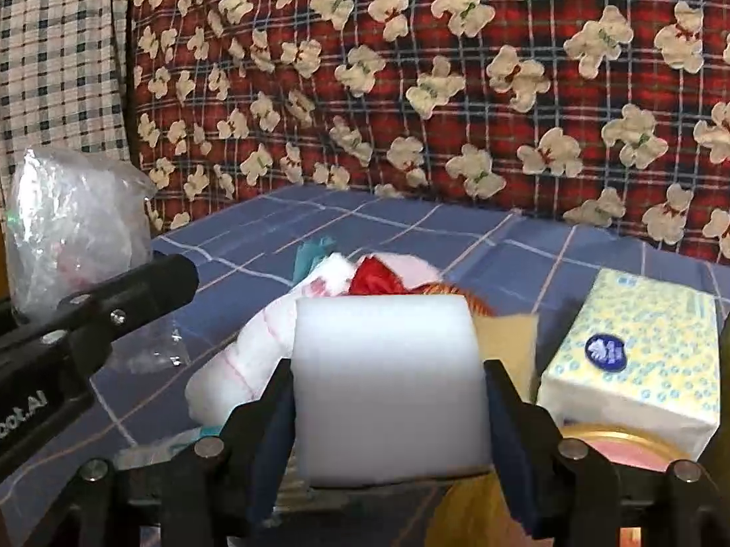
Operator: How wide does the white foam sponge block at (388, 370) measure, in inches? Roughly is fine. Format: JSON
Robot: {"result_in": 2}
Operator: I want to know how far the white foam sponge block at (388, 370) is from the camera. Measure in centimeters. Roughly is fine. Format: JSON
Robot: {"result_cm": 11}
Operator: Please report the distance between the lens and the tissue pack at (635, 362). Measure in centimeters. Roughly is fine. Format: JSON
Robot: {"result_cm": 17}
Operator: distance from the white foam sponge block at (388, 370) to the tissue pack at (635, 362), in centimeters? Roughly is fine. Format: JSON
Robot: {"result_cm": 13}
